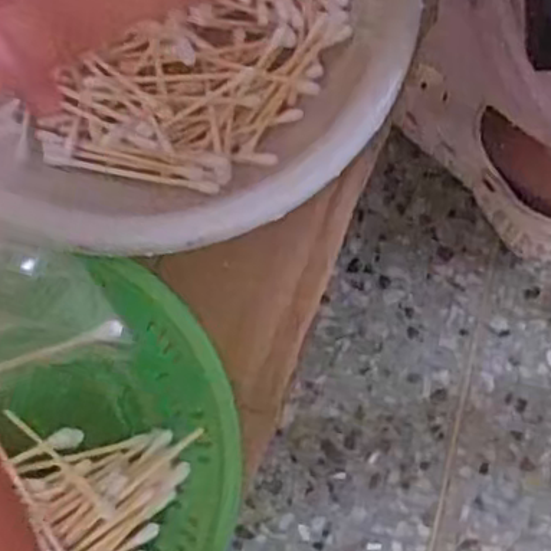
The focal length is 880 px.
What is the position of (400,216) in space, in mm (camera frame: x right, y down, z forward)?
(115, -54, 796)

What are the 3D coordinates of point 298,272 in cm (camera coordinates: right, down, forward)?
(0.9, -0.1, 34.7)

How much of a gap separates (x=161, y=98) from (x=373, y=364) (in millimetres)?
477

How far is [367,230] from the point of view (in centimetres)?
79.5

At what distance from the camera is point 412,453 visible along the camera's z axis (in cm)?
75.7

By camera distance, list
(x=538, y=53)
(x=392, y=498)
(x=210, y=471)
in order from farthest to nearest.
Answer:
(x=392, y=498), (x=210, y=471), (x=538, y=53)

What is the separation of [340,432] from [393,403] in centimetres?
5.3

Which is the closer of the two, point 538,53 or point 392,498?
point 538,53

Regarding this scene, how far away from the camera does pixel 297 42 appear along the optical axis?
34.2 cm

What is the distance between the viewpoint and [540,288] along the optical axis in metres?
0.776

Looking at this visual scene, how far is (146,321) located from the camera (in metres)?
0.310

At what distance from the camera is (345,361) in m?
0.775

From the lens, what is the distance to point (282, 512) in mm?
757

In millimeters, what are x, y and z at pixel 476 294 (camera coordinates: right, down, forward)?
(182, 17, 781)

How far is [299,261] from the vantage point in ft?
1.138

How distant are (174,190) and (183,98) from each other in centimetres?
3.6

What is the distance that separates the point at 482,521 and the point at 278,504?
6.85 inches

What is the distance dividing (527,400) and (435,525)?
0.437 ft

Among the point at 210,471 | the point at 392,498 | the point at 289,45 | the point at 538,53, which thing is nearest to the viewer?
the point at 538,53

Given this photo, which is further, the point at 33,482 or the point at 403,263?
the point at 403,263

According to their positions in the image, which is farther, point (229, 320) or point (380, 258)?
point (380, 258)

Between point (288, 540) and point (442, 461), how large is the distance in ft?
0.481

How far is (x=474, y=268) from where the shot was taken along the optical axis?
78.7cm
